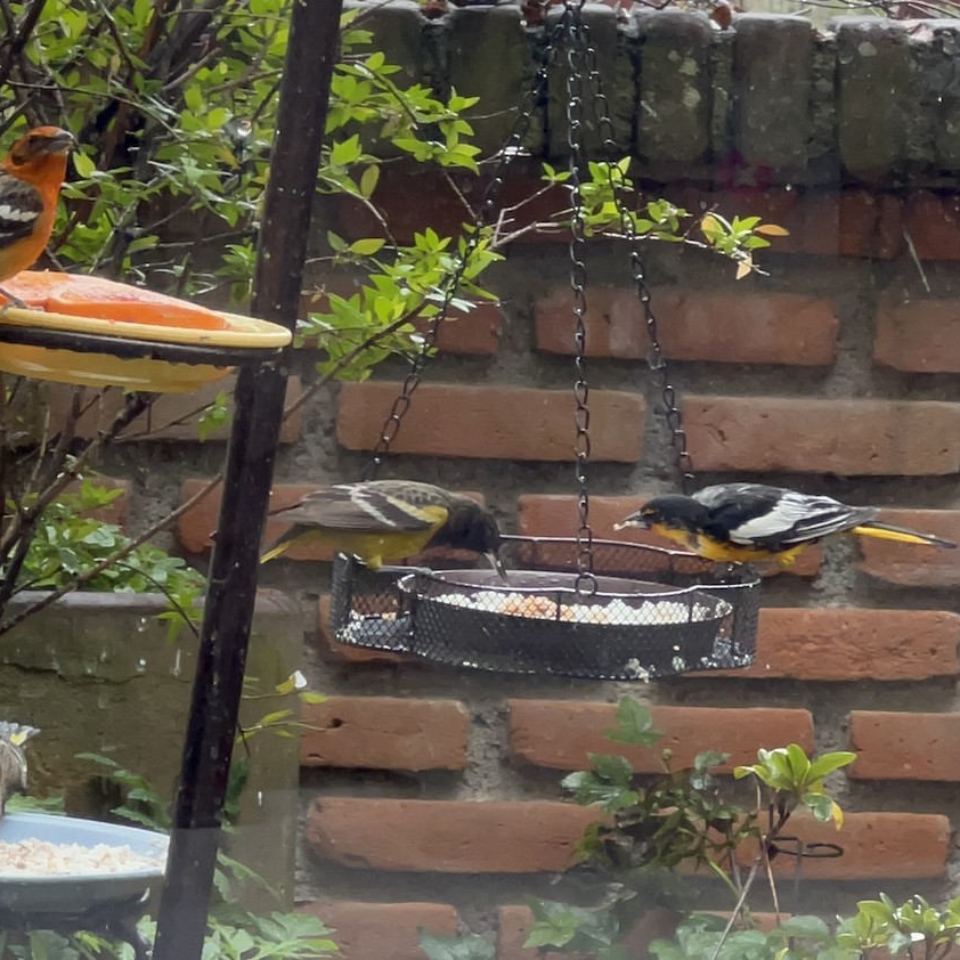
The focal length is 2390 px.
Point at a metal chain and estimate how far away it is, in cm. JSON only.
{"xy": [462, 267], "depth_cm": 141.9}
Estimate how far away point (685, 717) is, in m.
1.688
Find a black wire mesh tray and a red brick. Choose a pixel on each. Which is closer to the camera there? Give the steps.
Black wire mesh tray: pixel (552, 615), depth ~ 139.4 cm
Red brick: pixel (694, 326), depth ~ 167.3 cm
Depths: 139.4 < 167.3
Closer: black wire mesh tray
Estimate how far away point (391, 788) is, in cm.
169.1
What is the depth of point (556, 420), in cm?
166.0
